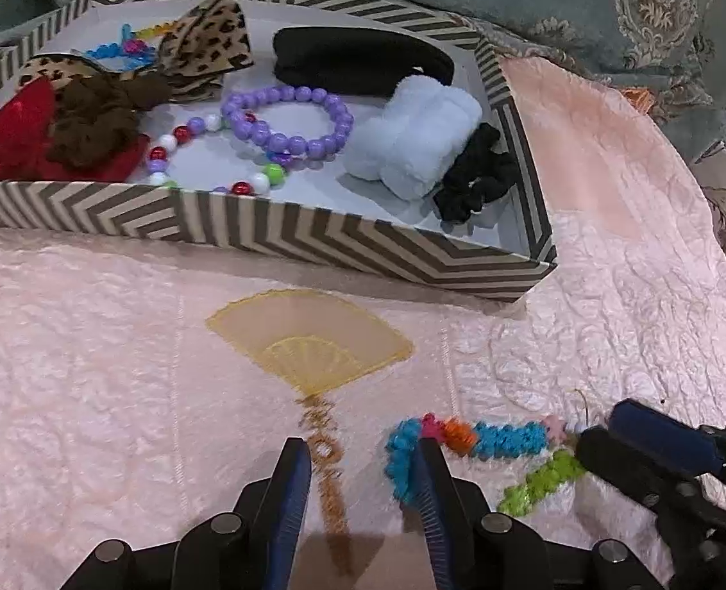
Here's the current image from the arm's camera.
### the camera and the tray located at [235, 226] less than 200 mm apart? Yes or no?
yes

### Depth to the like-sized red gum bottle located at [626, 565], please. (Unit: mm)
not found

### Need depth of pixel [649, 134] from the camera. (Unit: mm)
~276 mm

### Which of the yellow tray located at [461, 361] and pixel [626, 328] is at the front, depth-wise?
not in the image

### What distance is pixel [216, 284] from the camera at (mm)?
~142 mm

